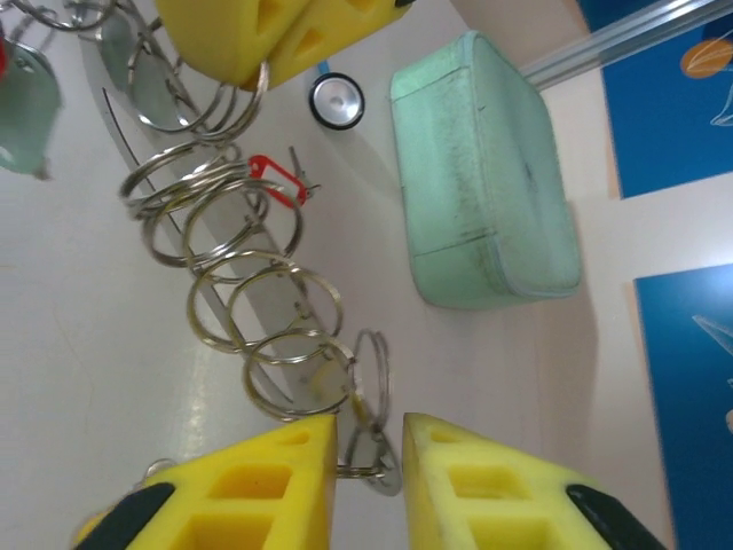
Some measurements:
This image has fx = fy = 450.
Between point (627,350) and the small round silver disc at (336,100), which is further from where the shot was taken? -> point (627,350)
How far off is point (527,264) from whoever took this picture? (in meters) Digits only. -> 0.409
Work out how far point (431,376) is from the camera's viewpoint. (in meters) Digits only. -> 0.418
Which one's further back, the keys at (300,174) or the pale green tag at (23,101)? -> keys
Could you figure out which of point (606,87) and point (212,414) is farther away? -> point (606,87)
